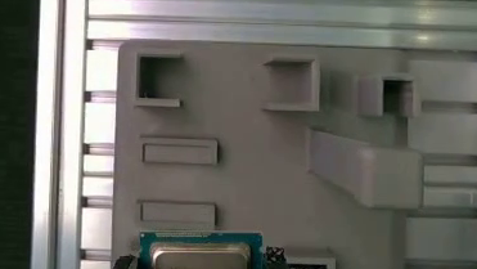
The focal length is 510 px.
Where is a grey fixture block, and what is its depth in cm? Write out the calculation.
Position in the image: (381, 176)
Opposite edges: (357, 200), (369, 144)
Span in pixels = √((369 − 357)² + (200 − 144)²) = 57 px
Actual span ≈ 2.9 cm
Depth = focal length × actual span ÷ span in pixels = 510 × 2.9 ÷ 57 = 25.9 cm
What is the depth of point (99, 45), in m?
0.393
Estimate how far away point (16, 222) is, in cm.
122.3
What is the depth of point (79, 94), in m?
0.387
